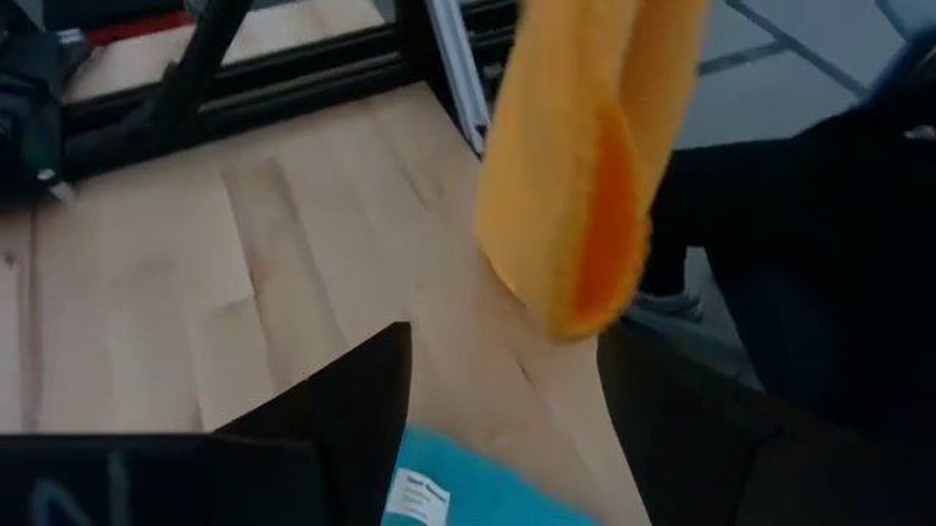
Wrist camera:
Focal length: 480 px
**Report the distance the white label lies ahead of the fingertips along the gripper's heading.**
8.4 centimetres

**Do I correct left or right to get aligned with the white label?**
left

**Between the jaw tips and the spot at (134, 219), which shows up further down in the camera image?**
the jaw tips

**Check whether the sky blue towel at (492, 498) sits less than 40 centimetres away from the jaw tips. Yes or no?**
yes

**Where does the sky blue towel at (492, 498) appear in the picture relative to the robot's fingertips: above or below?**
below

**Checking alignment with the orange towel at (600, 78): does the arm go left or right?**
right

